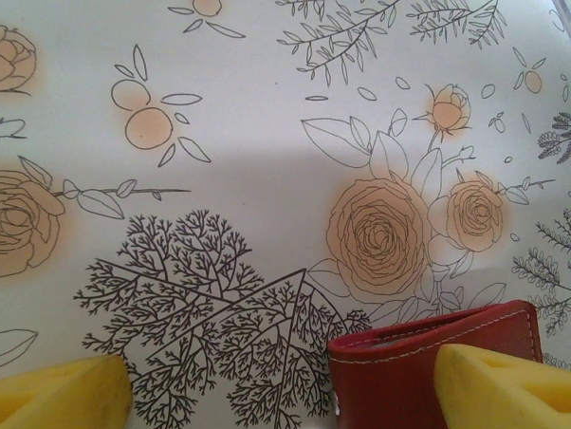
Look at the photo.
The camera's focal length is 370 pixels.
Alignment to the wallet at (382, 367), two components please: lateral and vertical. right: 0.026 m, down: 0.000 m
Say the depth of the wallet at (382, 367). roughly 0.093 m
